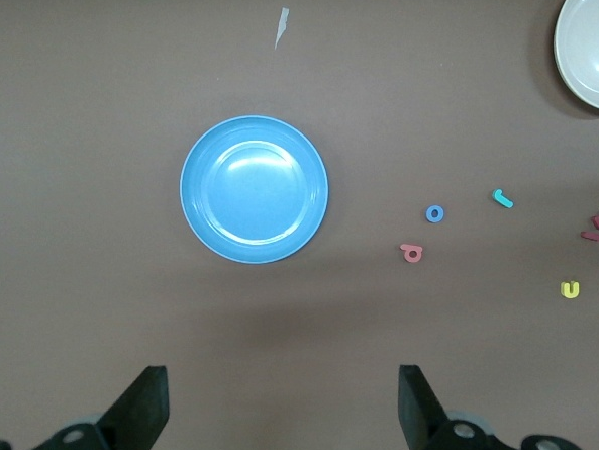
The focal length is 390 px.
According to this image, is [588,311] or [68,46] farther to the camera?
[588,311]

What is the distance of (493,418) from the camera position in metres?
0.592

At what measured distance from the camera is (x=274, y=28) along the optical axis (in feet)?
1.725

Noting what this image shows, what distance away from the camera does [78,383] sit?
1.889ft

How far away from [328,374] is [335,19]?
0.503 meters

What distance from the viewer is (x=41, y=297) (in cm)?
56.1

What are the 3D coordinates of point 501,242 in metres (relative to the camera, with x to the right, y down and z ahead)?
(0.296, 0.025, 0.562)

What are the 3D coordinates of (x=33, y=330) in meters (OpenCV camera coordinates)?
(-0.381, 0.151, 0.566)

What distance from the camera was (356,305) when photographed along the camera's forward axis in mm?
569

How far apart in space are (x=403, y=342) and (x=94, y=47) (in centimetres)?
59.6

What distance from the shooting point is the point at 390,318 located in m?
0.572

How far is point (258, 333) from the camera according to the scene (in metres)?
0.571

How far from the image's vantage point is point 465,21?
0.528 m

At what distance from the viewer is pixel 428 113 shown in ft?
1.774

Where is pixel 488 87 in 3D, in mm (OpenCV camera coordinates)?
(265, -192, 538)

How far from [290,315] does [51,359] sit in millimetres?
353

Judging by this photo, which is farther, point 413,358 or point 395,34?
point 413,358

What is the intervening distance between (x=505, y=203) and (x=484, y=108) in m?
0.138

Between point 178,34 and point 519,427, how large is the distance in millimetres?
763

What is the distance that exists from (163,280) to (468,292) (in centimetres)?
44.4
